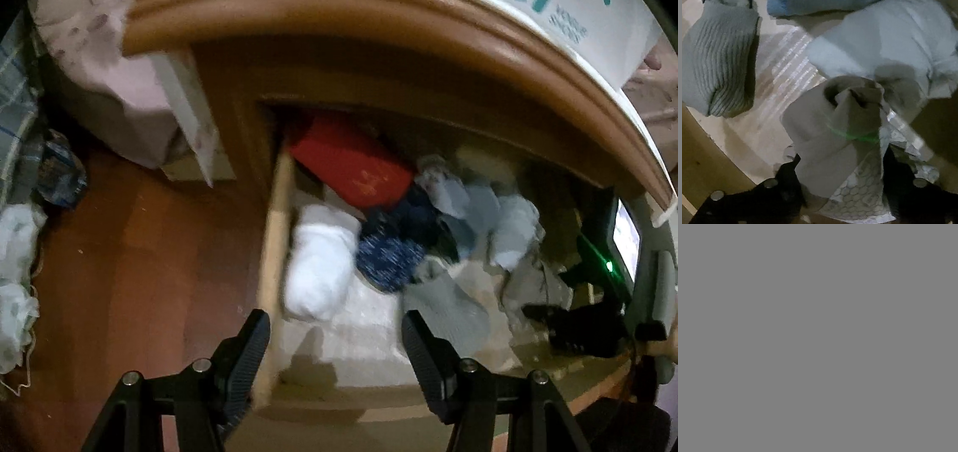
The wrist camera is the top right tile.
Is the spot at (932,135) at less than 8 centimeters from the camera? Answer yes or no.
No
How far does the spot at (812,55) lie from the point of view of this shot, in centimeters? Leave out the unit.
11.6
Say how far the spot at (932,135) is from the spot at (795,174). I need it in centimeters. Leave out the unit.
12.1
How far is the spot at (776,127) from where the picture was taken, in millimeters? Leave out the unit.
159
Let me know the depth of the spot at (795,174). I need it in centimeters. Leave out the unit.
9.2
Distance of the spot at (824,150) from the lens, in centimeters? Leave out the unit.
9.1
